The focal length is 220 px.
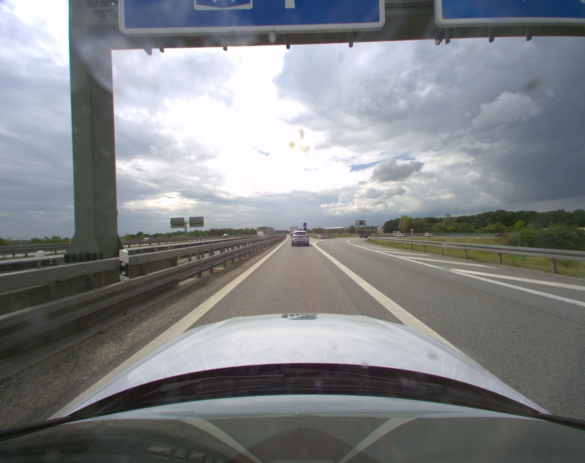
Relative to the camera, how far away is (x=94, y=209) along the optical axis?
3.83 m

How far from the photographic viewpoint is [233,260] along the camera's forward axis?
11.7 meters

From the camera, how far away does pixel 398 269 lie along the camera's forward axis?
834 cm

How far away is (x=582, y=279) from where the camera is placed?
21.0ft

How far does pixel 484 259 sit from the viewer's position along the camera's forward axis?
11111 mm

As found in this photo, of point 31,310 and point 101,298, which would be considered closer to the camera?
point 31,310

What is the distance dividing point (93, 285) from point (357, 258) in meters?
10.6

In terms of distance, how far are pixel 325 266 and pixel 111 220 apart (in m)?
7.18

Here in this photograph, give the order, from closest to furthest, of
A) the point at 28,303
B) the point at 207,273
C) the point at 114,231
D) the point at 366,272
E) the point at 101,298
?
the point at 28,303 → the point at 101,298 → the point at 114,231 → the point at 366,272 → the point at 207,273

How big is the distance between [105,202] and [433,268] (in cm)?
1043

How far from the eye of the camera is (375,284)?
19.8 feet

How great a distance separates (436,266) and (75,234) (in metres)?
11.2

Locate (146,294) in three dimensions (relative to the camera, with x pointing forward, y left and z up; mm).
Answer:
(4746, 3247, -1362)

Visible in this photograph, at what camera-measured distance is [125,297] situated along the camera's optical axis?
3.84 meters

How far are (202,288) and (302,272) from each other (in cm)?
341

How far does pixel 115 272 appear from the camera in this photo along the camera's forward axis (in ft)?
13.9

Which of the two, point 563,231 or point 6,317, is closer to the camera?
point 6,317

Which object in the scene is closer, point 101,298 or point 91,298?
point 91,298

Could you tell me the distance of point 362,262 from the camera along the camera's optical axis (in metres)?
10.5

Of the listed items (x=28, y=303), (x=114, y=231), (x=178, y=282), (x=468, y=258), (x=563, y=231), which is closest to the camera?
(x=28, y=303)

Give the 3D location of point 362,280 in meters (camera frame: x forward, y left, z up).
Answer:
(6.62, -1.99, -1.50)

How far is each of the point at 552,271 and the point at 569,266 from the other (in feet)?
11.2

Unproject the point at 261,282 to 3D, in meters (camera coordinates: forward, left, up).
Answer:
(6.67, 1.08, -1.57)
